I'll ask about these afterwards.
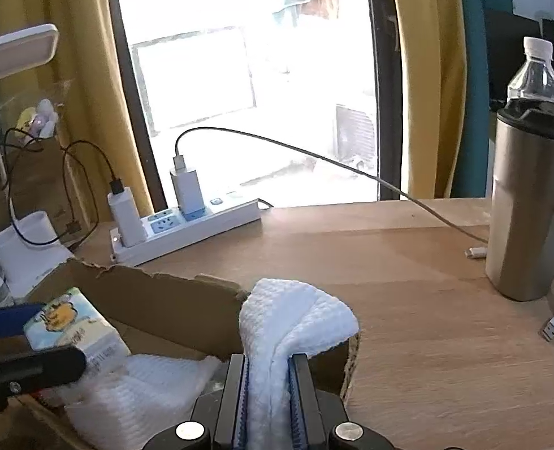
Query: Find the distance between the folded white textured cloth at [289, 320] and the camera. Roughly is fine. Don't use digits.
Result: Thirteen centimetres.
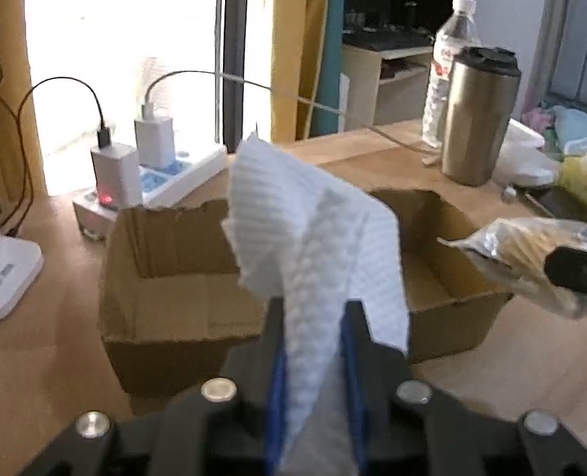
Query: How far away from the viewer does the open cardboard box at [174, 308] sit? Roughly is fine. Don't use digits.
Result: Thirty centimetres.
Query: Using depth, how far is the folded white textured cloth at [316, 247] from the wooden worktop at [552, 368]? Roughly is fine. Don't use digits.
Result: Twenty-six centimetres.
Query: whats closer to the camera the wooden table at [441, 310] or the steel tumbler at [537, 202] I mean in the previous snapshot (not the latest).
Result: The steel tumbler.
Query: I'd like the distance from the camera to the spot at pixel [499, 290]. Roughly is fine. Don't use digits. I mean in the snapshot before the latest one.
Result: Twenty-seven centimetres.
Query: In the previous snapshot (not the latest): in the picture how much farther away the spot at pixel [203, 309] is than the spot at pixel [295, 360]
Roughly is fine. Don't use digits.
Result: Twelve centimetres.
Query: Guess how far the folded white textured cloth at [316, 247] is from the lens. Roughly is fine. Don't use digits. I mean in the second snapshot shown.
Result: Twelve centimetres.
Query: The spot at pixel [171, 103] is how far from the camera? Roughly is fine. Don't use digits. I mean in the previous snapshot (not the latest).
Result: One hundred seventy-four centimetres.
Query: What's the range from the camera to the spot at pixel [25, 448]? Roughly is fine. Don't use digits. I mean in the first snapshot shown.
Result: Eighteen centimetres.
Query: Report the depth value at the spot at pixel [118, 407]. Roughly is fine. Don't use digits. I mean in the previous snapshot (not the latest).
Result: Fifteen centimetres.
